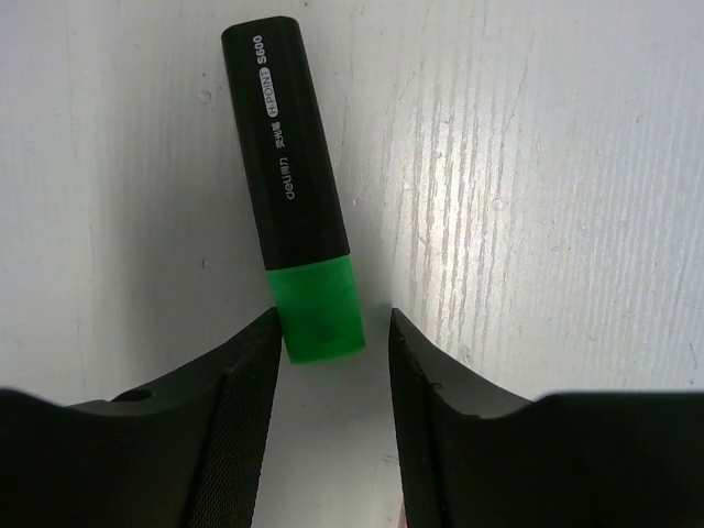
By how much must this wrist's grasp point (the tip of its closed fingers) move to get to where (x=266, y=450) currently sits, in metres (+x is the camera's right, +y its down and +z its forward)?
(-0.025, 0.049, 0.008)

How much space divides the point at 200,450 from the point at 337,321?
0.068 meters

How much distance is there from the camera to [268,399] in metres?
0.123

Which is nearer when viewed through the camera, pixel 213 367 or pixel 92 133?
pixel 213 367

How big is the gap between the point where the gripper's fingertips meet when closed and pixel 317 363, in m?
0.017

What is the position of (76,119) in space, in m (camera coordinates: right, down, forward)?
(-0.088, -0.048, 0.136)

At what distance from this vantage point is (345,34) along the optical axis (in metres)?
0.132

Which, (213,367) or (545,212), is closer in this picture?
(213,367)

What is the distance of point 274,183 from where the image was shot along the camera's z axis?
126mm

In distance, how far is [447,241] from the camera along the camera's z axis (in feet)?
0.474

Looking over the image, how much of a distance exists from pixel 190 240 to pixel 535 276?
117 millimetres

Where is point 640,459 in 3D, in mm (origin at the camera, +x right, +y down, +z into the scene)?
(21, 14, 31)

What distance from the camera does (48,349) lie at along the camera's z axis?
14.9cm

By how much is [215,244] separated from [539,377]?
4.84 inches

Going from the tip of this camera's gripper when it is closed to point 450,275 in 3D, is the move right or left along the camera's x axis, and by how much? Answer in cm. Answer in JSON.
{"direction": "right", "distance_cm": 4.0}

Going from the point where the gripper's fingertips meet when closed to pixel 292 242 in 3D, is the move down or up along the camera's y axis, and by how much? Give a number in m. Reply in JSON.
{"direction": "up", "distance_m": 0.025}

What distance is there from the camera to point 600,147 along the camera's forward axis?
140mm

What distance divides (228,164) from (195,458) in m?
0.097

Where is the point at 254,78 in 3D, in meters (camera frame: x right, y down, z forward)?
(-0.028, -0.054, 0.122)

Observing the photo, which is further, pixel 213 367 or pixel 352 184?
pixel 352 184

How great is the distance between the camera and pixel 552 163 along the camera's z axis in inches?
5.53

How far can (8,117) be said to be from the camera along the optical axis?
13.5 centimetres

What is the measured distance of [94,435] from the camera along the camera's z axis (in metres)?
0.045

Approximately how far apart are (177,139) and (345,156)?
54 millimetres
